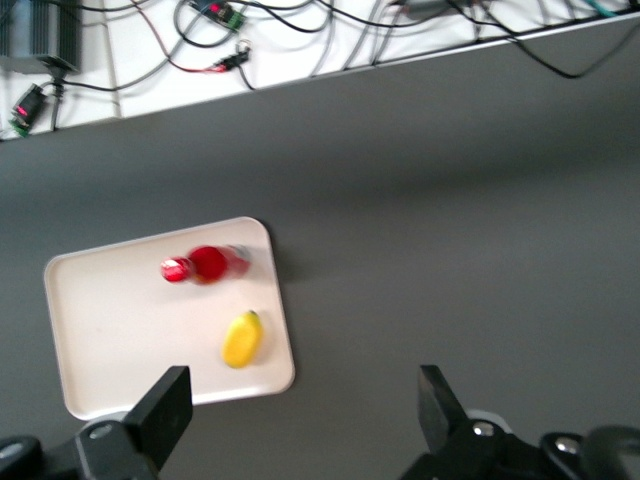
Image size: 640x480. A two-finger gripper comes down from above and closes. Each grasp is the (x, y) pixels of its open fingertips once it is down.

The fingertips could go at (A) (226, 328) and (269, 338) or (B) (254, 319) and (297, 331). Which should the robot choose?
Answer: A

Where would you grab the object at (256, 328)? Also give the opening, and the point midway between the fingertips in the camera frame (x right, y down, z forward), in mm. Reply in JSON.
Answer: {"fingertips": [[226, 329], [268, 345]], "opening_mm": 67, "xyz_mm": [-115, 143, 571]}

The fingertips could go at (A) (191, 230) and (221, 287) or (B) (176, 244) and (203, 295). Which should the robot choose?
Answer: B

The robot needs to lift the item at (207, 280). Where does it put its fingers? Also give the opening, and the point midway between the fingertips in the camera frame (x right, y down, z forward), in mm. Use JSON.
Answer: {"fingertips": [[191, 246], [197, 287]], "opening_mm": 52, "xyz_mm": [-164, 33, 485]}

